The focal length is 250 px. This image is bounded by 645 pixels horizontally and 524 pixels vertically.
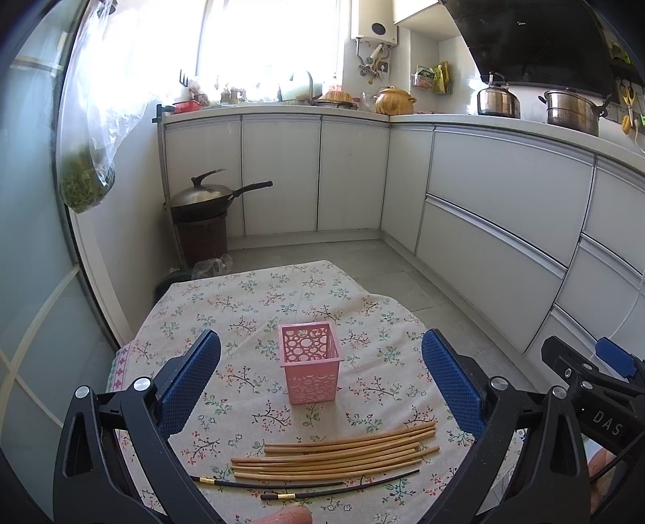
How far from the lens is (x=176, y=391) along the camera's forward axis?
67 mm

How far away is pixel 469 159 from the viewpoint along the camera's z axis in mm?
754

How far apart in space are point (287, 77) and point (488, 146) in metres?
1.251

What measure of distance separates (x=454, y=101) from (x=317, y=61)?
1.054 m

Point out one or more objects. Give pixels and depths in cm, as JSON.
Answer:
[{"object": "pink perforated basket", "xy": [311, 369], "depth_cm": 29.0}, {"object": "floral tablecloth", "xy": [249, 298], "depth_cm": 54.3}]

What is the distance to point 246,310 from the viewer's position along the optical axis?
1.653 ft

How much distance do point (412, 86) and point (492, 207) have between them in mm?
1218

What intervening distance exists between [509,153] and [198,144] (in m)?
1.311

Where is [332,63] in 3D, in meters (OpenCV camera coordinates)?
(0.070, -1.539, 1.458)

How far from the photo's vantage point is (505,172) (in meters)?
0.609

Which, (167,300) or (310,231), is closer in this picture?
(167,300)

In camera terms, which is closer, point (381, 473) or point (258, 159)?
point (381, 473)

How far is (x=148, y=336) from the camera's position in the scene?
1.319 feet

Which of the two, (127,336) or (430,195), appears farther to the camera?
(430,195)

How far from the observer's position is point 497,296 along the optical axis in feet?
2.334

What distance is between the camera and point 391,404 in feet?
1.065

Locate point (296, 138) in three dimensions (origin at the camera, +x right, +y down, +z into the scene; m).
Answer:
(-0.138, -0.633, 1.145)

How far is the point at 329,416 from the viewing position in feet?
1.013
